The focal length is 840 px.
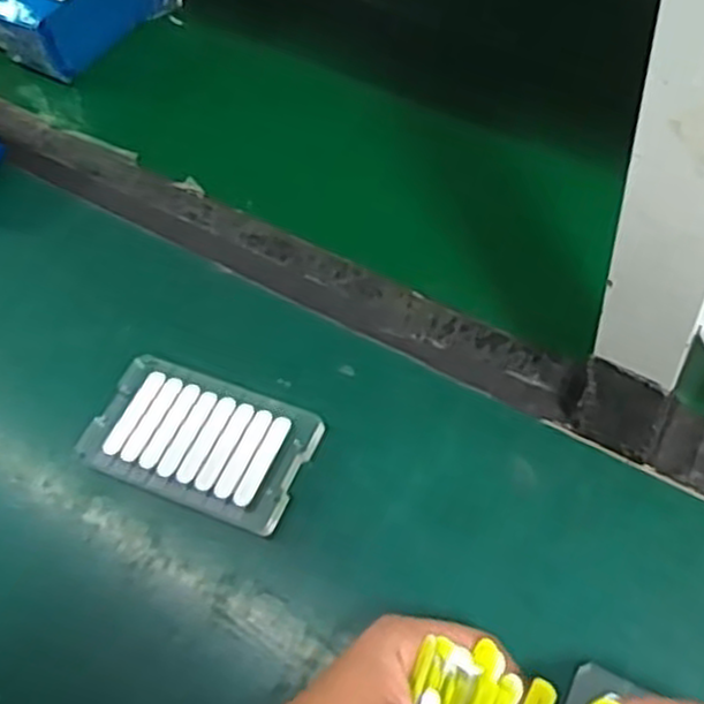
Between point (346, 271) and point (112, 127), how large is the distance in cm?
29.2

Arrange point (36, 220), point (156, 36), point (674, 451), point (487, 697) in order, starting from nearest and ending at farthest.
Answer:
1. point (487, 697)
2. point (674, 451)
3. point (36, 220)
4. point (156, 36)

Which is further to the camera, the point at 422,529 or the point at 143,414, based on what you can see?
the point at 143,414

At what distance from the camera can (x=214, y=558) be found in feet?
1.570

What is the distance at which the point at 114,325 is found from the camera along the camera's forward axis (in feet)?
1.843

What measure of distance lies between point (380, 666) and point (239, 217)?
1.065 feet

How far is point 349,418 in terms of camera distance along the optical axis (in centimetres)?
50.3

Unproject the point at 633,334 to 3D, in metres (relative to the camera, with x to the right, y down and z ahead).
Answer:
(0.125, -0.007, 0.362)

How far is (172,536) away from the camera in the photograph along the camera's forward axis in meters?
0.489

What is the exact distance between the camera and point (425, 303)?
531 millimetres

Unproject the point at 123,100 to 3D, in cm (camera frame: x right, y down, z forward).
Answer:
(-18.7, -21.2, 71.5)

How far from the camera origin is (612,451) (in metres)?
0.456

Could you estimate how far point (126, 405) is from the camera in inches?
20.56

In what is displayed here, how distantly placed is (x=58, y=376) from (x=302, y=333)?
14.6 centimetres

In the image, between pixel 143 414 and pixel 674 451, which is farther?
pixel 143 414

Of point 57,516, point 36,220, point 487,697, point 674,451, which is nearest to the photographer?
point 487,697

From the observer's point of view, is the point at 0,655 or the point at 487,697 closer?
the point at 487,697

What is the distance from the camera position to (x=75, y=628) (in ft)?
1.561

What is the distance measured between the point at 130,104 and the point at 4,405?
0.293m

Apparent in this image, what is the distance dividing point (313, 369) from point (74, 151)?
0.265 meters

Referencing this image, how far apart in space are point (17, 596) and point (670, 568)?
33.6 cm

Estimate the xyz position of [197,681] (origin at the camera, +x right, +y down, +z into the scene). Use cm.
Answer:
(-6.9, 15.4, 44.9)

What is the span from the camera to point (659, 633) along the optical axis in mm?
416
